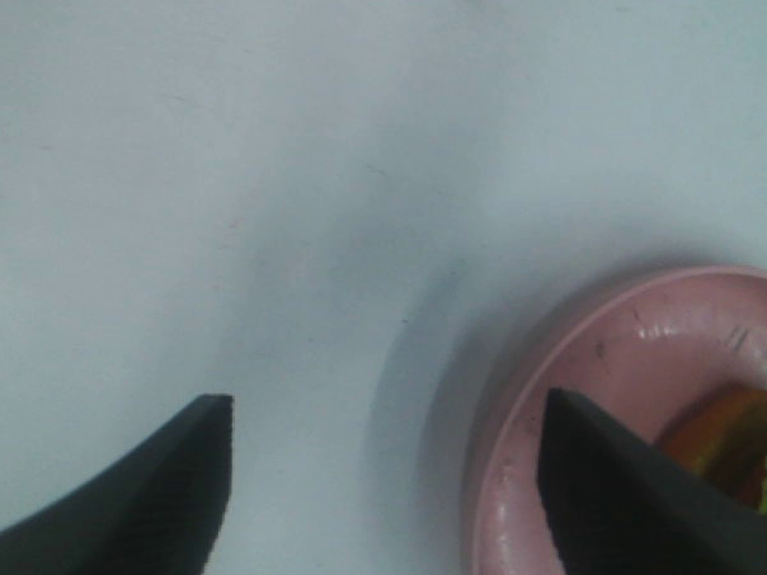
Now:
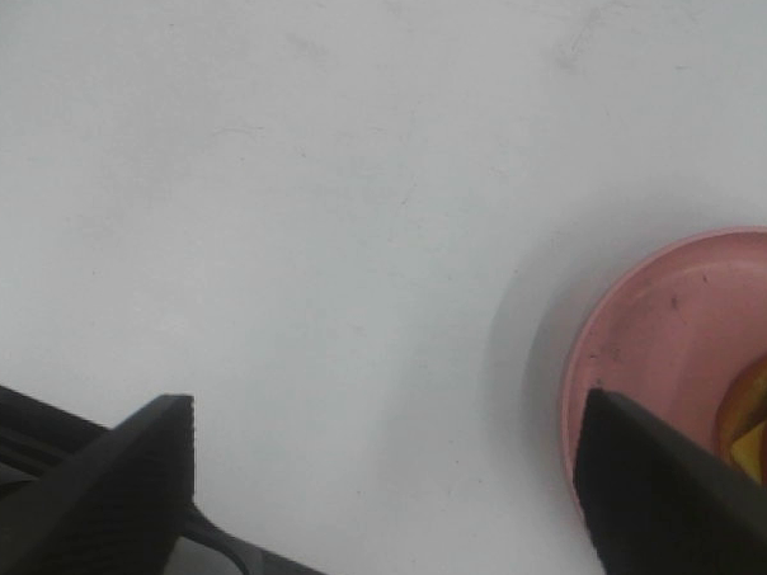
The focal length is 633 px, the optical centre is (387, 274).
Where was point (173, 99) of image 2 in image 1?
out of view
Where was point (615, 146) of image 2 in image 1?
[537, 133]
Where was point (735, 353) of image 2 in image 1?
[661, 403]
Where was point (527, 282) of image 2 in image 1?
[420, 335]
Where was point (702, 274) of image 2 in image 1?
[634, 311]
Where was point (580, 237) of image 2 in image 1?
[490, 267]
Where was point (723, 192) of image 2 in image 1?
[658, 194]
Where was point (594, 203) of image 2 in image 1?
[508, 217]
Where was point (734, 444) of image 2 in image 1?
hidden
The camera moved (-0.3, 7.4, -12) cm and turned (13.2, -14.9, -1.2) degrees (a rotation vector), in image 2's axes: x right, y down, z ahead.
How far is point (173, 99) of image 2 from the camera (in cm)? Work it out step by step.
Match in image 1: out of view, so can't triangulate
Estimated depth: about 33.8 cm
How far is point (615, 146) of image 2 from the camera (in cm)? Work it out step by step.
Match in image 1: (537, 133)
Lens distortion: small
With the camera's turn undone = (537, 133) rotated by (-13.2, 14.9, 1.2) degrees = (723, 280)
Disparity in y = 280 - 146 = 134 px
Pixels from centre = 280 - 274 = 6 px
Depth = (focal length * move down - pixels from centre * move ahead) / disparity = (633 * 7.4 - 6 * (-12)) / 134 = (4684.2 - (-72)) / 134 = 4756.2 / 134 = 35.5 cm
